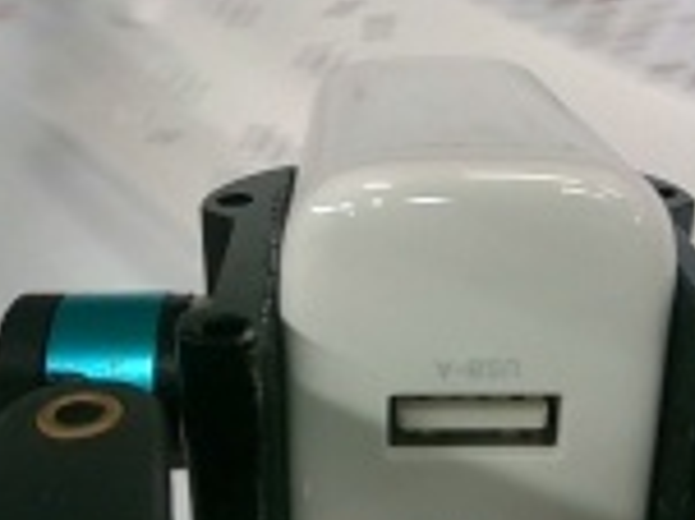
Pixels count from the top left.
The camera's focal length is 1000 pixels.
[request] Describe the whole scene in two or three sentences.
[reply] A glossy white charger with a single USB-A port sits between black gripper parts. A shiny teal band is visible on the mechanism at the left, above a dark part with a copper-coloured ring. The background is a blurry, pale surface with faint grey markings.
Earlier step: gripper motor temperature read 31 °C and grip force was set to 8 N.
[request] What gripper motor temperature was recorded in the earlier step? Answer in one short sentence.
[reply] The gripper motor temperature was 31 °C.
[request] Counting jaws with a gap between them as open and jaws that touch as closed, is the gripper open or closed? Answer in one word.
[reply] Open
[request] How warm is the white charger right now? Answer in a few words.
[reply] Can't tell from a photo.
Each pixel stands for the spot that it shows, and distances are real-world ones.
[request] Distance from the spot at column 135, row 503 to the spot at column 75, row 310?
[reply] My estimate is 3.1 cm.
[request] Say the depth of the glossy white charger at column 476, row 439.
[reply] Somewhere near 8.7 cm.
